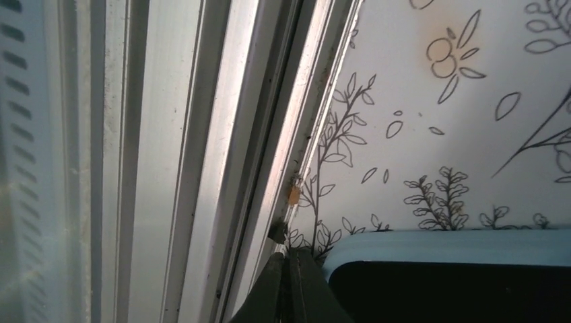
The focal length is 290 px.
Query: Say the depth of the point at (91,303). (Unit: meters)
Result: 0.155 meters.
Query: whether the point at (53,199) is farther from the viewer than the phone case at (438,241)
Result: Yep.
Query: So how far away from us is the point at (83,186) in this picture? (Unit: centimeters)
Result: Its depth is about 12.9 centimeters.
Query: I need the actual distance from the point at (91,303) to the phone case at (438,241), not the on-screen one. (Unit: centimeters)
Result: Roughly 17.5 centimeters in a straight line.
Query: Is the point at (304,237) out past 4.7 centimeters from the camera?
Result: Yep.
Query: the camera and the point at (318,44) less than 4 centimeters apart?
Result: Nope.
